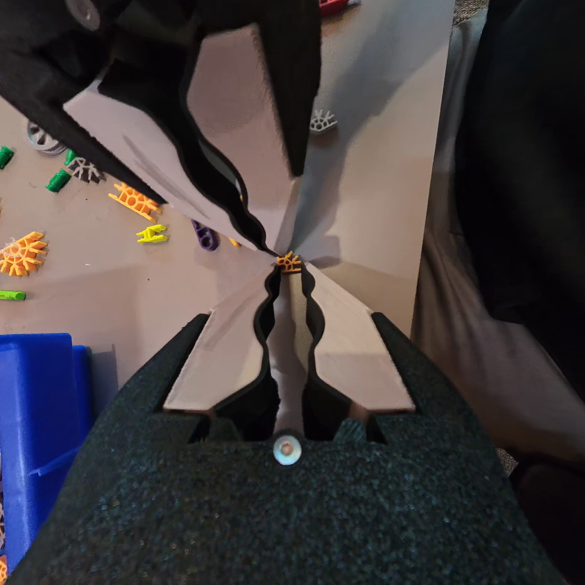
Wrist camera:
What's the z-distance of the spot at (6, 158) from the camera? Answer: about 18.5 centimeters
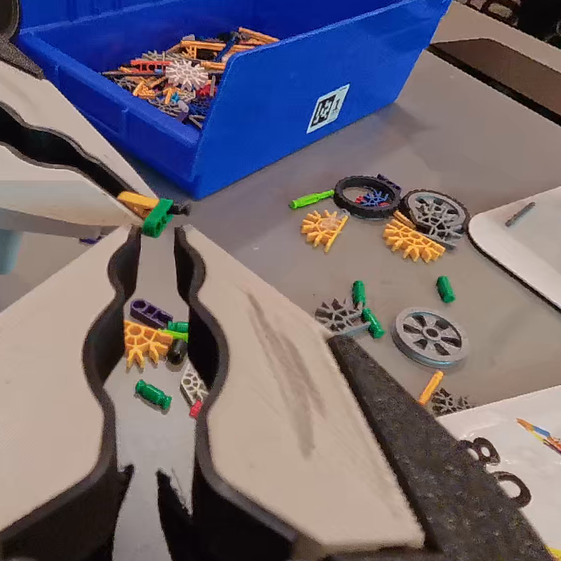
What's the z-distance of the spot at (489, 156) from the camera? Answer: about 49.0 centimeters
